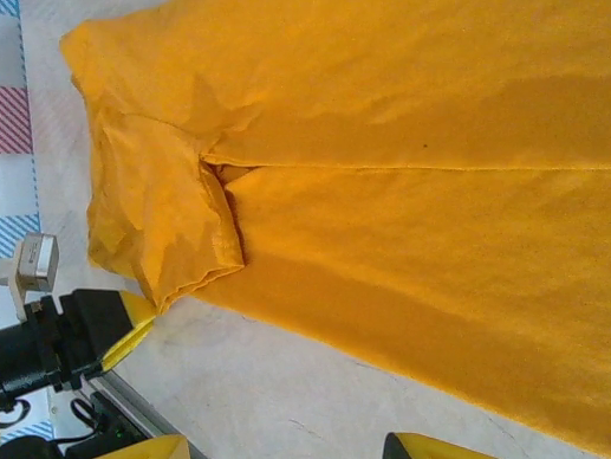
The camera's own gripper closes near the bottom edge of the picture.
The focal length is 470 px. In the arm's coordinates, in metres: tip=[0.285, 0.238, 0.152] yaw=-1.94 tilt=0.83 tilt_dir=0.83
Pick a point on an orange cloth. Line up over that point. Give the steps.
Orange cloth: at (433, 175)
Going straight down, the gripper lands at: (528, 324)
Error right in the image ≈ -0.043 m
Error up in the image ≈ 0.059 m
Image right, in the arm's axes = (cos(yaw), sin(yaw)) = (cos(-1.94), sin(-1.94)) = (-0.361, -0.933)
Image up, in the arm's axes = (-sin(yaw), cos(yaw)) = (0.933, -0.361)
Move = error right × image right + error up × image up = -0.043 × (-0.361, -0.933) + 0.059 × (0.933, -0.361) = (0.071, 0.019) m
New position = tip + move = (0.285, 0.238) + (0.071, 0.019) = (0.356, 0.257) m
Distance to move = √(0.071² + 0.019²) = 0.073 m
Lined up before the move (within 0.02 m)? 0.073 ≥ 0.02, so no
